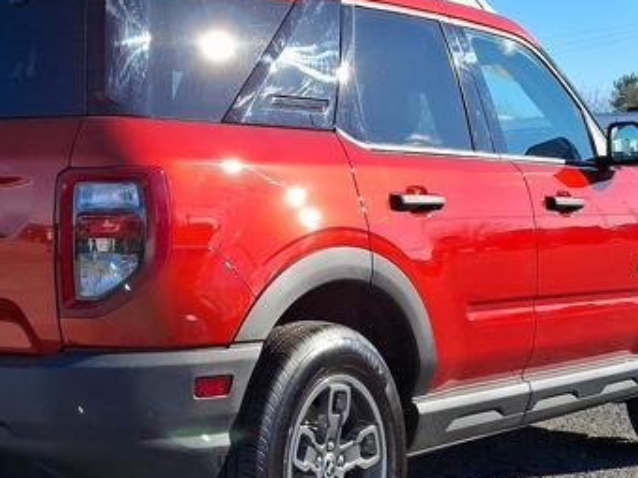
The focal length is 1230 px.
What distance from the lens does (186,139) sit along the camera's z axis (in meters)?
3.34

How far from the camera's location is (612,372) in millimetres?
5288

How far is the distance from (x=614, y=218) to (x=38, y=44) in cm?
281

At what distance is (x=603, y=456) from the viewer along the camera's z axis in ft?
19.7

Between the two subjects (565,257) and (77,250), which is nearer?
(77,250)

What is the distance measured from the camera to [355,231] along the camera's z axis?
3.82 m

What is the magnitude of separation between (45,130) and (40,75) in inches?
7.3

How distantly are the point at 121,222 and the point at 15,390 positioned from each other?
0.52m

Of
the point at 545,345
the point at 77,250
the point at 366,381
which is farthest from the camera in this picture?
the point at 545,345

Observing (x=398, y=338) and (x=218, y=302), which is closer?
(x=218, y=302)

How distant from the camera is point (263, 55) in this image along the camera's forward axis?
3.76m

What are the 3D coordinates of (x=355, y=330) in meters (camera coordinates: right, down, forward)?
(0.12, 0.30, 4.10)

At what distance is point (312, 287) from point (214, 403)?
510mm

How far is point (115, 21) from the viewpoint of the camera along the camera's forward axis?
3357 millimetres

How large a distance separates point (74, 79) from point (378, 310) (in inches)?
53.0

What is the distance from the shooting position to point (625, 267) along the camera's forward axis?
535 cm

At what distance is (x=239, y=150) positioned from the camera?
3.48 m

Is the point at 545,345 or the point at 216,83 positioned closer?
the point at 216,83

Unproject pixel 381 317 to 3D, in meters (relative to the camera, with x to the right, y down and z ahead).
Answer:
(0.21, 0.26, 4.13)

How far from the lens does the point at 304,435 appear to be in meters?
3.73

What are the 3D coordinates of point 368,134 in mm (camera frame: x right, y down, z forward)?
(163, -348, 4105)

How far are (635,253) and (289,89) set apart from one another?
2.21 m

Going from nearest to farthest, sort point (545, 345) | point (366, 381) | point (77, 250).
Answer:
point (77, 250), point (366, 381), point (545, 345)
